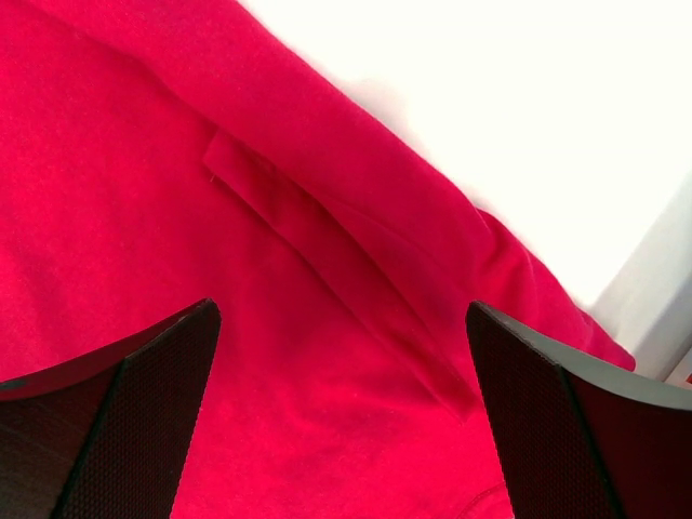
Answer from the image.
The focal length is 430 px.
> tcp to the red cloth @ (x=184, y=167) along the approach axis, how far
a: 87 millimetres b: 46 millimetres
b
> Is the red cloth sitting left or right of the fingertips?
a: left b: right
a
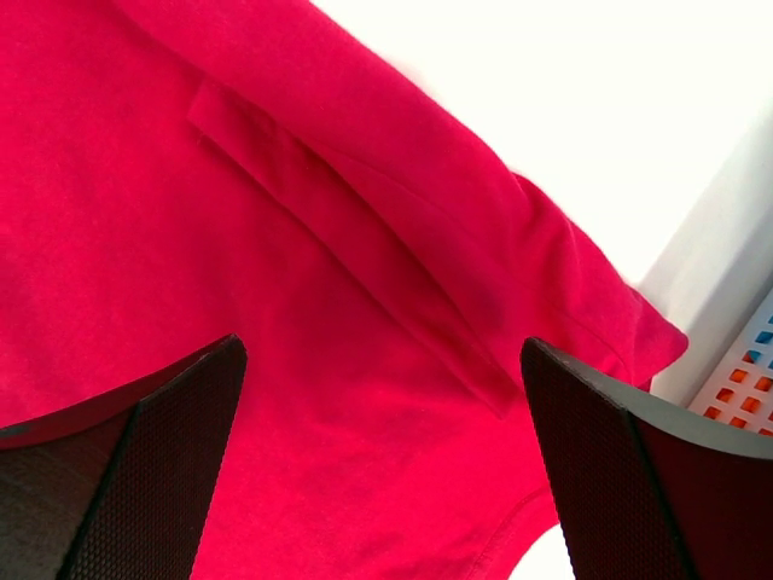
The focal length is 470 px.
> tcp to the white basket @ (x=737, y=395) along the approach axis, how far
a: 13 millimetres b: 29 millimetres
a
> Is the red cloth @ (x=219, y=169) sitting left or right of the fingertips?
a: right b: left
b
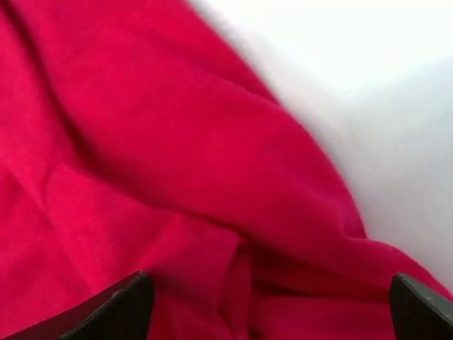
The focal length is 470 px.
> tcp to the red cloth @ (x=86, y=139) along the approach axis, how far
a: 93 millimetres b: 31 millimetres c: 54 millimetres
c
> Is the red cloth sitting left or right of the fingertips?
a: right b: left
b
